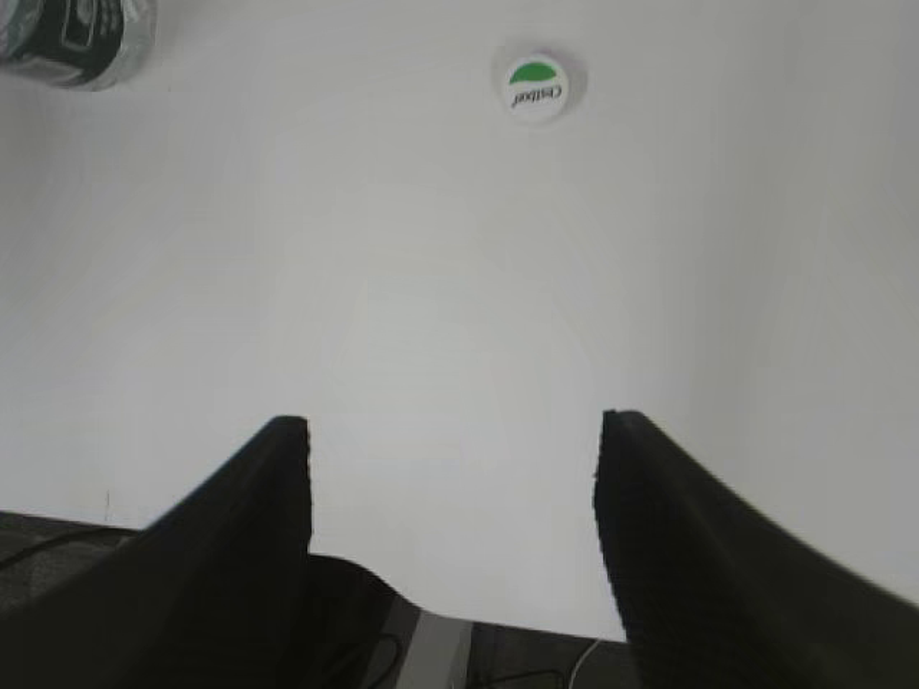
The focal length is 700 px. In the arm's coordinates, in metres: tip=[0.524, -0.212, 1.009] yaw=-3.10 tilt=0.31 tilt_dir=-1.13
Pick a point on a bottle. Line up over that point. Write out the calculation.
Bottle: at (68, 43)
Where the gripper would land: (504, 303)
Gap right in the image ≈ -0.180 m
Gap up in the image ≈ 0.114 m
Image right, in the arm's axes = (cos(yaw), sin(yaw)) = (cos(-3.10), sin(-3.10)) = (-0.999, -0.042)
Image up, in the arm's axes = (-sin(yaw), cos(yaw)) = (0.042, -0.999)
Move = gap right × image right + gap up × image up = -0.180 × (-0.999, -0.042) + 0.114 × (0.042, -0.999) = (0.185, -0.106) m
New position = tip + move = (0.524, -0.212) + (0.185, -0.106) = (0.709, -0.318) m
Length of the move = √(0.185² + (-0.106)²) = 0.213 m
Lined up to begin with (within 0.02 m)? 0.213 ≥ 0.02, so no
